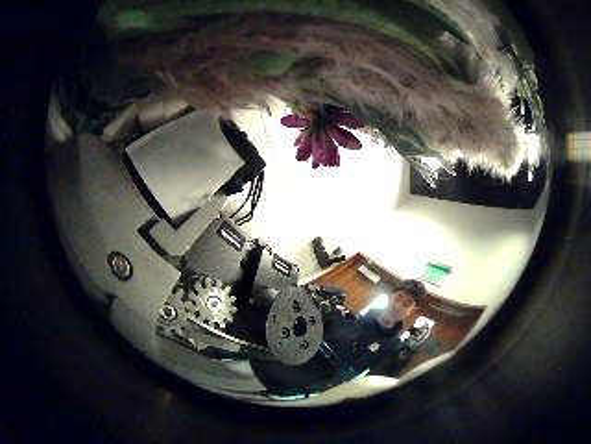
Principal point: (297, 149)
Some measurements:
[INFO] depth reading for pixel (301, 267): 111.9 centimeters.
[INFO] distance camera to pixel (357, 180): 145.2 centimeters.
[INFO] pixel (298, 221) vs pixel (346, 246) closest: Pixel (298, 221).
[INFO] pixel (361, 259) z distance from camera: 120.7 centimeters.
